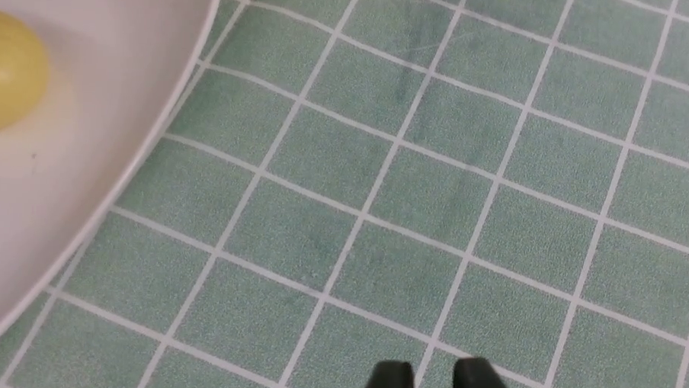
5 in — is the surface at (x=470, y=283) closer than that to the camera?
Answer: nope
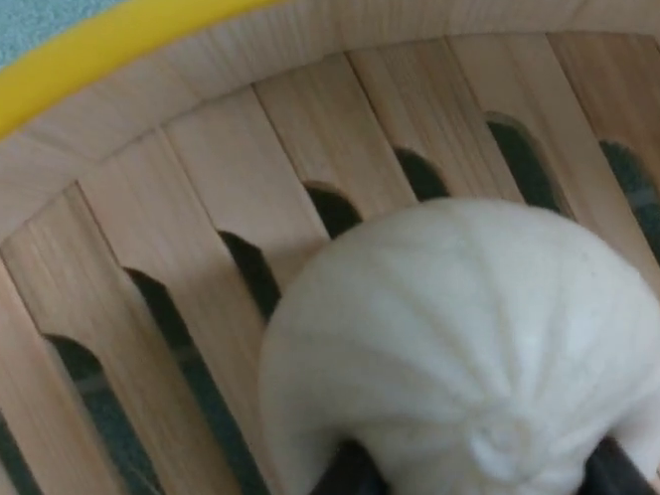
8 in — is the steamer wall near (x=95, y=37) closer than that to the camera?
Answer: yep
